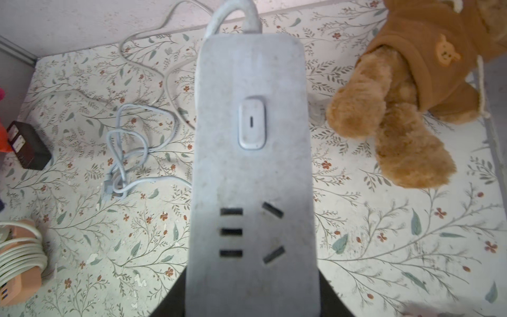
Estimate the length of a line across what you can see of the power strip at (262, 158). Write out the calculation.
Real span ≈ 4.4 cm
Edges: (194, 158), (311, 158)
Apparent span = 311 - 194 = 117 px
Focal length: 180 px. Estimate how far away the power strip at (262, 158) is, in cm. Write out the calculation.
Depth = focal length × real span / apparent span = 180 × 4.4 / 117 = 6.8 cm
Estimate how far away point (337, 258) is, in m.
0.276
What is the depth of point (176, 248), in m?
0.340
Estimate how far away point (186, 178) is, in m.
0.367
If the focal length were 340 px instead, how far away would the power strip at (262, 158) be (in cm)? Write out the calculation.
Depth = focal length × real span / apparent span = 340 × 4.4 / 117 = 12.8 cm
